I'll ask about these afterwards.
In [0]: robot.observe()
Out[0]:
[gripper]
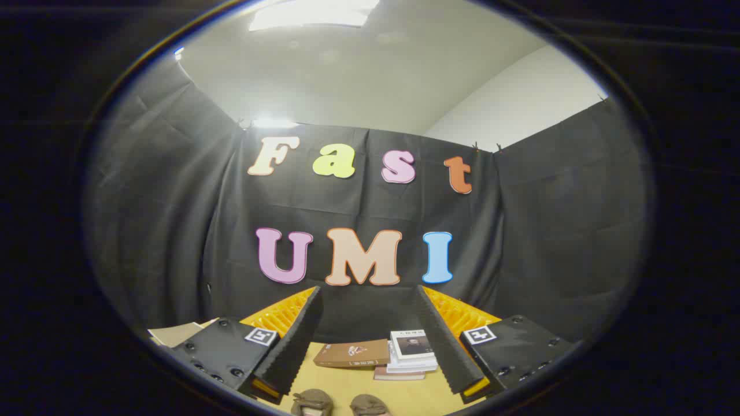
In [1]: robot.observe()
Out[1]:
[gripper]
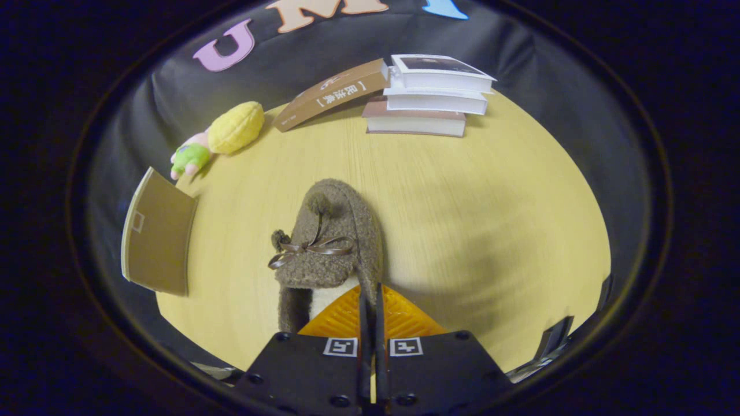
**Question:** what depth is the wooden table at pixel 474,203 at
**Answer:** 217 mm

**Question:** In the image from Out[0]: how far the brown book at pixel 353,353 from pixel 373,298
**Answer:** 352 mm

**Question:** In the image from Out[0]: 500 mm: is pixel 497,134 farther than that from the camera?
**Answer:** yep

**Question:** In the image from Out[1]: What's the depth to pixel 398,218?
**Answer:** 227 mm

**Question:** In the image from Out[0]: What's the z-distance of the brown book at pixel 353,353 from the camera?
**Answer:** 503 mm

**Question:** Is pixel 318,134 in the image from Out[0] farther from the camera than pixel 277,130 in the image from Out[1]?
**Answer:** yep

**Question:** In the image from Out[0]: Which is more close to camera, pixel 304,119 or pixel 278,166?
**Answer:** pixel 278,166

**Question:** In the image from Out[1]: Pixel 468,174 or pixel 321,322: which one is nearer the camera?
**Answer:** pixel 321,322

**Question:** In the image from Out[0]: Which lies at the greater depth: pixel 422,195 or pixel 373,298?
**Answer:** pixel 422,195

